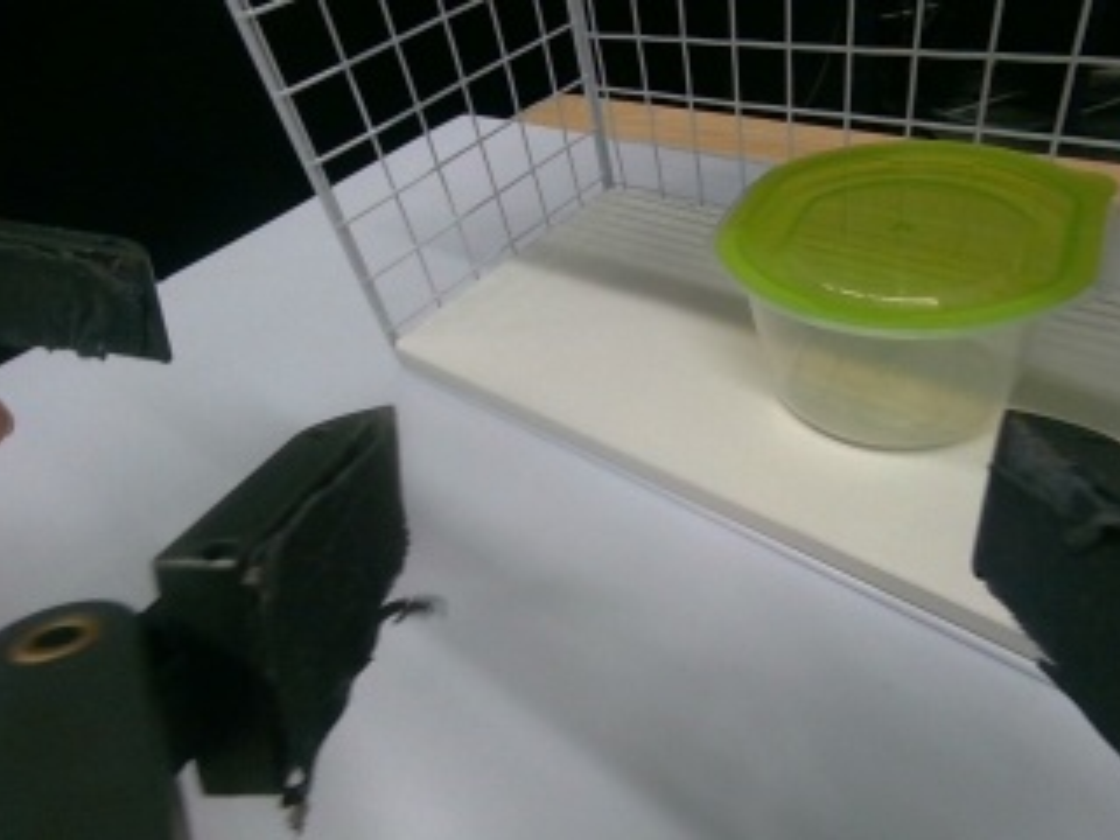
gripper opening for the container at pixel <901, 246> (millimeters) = 79
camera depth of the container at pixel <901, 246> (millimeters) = 220
